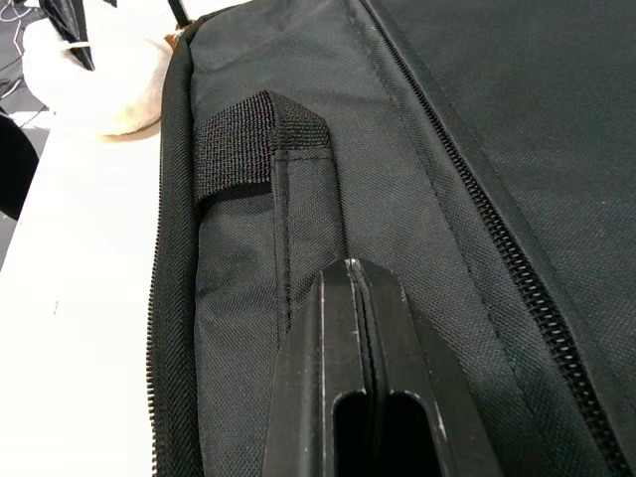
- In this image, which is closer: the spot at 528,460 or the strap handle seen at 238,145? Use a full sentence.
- The nearer to the camera, of the spot at 528,460 and the strap handle seen at 238,145, is the spot at 528,460.
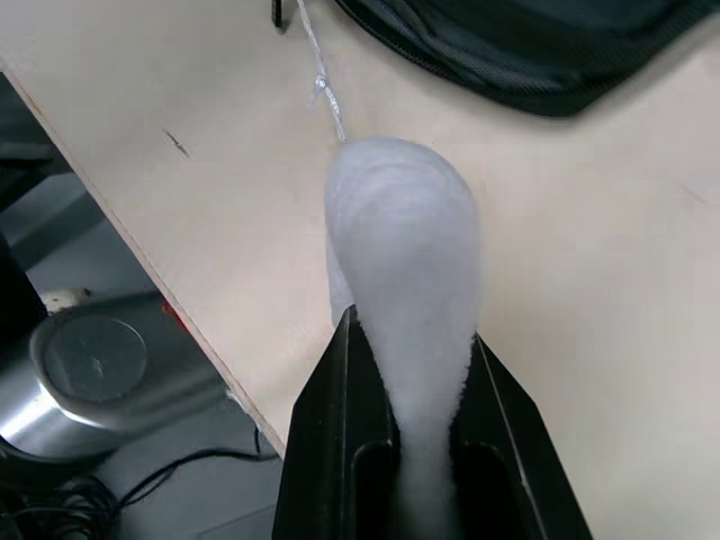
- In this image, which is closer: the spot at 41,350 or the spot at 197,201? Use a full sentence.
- The nearer to the camera, of the spot at 41,350 and the spot at 197,201, is the spot at 197,201.
